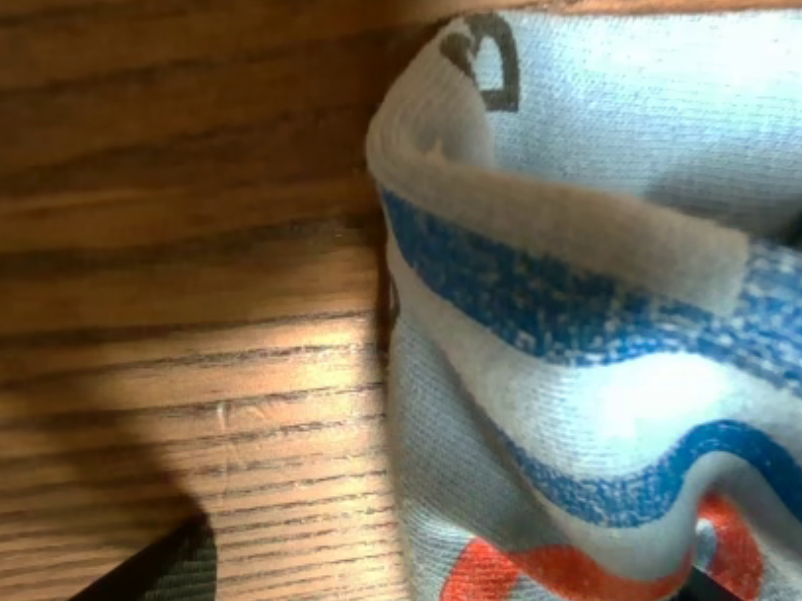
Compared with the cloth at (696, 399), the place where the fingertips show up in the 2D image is lower.
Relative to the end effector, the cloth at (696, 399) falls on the right.
